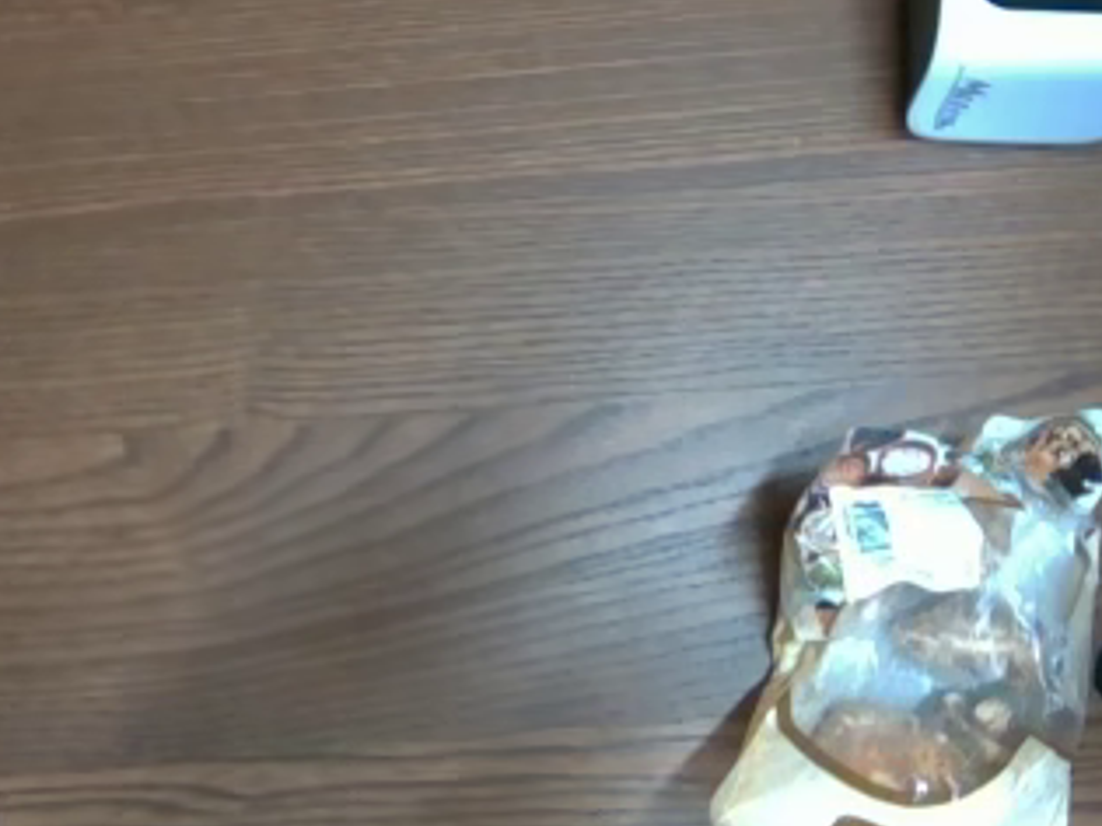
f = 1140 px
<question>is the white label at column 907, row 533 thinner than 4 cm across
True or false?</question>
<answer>True.</answer>
